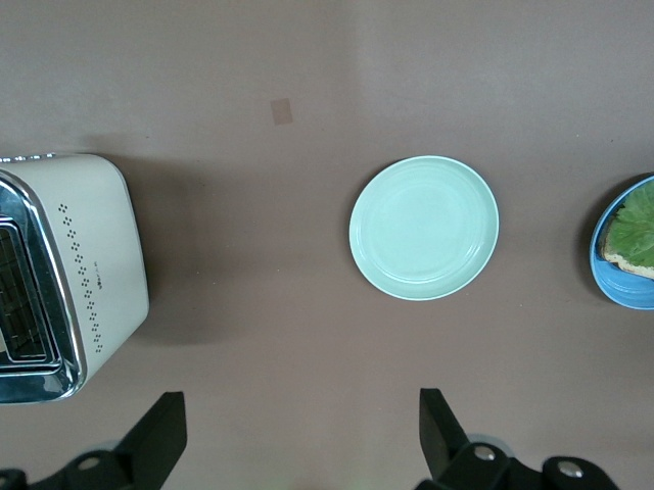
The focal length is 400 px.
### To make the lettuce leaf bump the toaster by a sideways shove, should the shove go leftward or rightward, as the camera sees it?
leftward

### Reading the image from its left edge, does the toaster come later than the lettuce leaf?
no

